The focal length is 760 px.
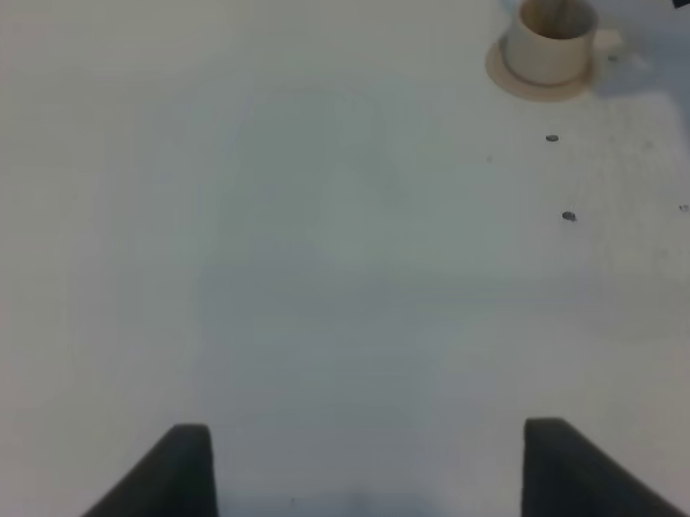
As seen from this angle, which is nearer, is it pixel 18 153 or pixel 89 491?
pixel 89 491

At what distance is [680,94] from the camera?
0.50 m

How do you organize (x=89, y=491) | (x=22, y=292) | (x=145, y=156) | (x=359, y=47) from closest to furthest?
(x=89, y=491) → (x=22, y=292) → (x=145, y=156) → (x=359, y=47)

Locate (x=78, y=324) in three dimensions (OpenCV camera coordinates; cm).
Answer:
(-13.7, 3.4, 39.7)

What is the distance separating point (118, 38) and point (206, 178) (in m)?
0.13

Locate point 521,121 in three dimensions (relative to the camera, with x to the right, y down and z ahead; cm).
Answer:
(11.0, -8.5, 47.8)

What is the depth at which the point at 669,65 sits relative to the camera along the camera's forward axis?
51.6 centimetres

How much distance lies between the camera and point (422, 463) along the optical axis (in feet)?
1.18

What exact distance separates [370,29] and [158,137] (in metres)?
0.17

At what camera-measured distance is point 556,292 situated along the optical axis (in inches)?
16.12

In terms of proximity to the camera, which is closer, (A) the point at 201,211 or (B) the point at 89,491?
(B) the point at 89,491

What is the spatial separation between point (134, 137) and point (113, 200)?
4.8 cm

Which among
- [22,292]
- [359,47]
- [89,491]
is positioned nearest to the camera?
[89,491]

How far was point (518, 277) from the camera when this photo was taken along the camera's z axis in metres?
0.41

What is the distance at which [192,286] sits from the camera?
1.360 ft

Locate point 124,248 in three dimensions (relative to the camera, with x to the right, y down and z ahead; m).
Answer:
(-0.122, -0.006, 0.425)

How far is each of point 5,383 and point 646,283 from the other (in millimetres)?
333

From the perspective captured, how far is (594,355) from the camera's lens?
390 mm

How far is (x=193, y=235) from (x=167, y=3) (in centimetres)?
19.7

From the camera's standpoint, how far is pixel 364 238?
1.411 feet

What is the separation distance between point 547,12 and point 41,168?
0.33m

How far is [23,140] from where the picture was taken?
17.95 inches

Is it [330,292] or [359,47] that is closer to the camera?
[330,292]
